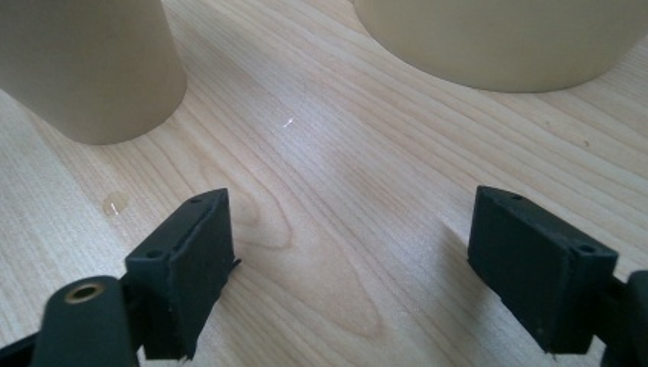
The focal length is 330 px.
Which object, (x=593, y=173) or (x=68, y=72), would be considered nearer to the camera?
(x=68, y=72)

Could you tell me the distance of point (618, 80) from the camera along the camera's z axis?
141 millimetres

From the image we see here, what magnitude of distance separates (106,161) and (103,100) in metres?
0.025

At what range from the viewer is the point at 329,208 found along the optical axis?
0.112m

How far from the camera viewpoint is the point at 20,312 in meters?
0.095

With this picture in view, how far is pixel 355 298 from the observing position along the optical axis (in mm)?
98

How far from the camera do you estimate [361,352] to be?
0.090 metres

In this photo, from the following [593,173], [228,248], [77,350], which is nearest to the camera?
[77,350]

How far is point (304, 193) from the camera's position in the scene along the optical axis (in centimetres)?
11.5

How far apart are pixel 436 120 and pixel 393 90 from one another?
22 millimetres

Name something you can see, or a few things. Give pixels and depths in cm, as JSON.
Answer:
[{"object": "large beige round container", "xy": [506, 37], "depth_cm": 11.7}, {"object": "small tan paper cup", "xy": [83, 69], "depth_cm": 9.6}]

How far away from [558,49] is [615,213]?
0.199 ft

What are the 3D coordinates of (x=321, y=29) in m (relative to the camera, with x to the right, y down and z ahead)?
(-0.001, -0.073, 0.158)

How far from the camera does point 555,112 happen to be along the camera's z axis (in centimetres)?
13.2

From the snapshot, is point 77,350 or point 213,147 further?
point 213,147

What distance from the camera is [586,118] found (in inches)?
5.15

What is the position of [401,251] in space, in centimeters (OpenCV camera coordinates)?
(2.4, 2.2, 10.5)

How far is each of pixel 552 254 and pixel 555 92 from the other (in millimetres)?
107
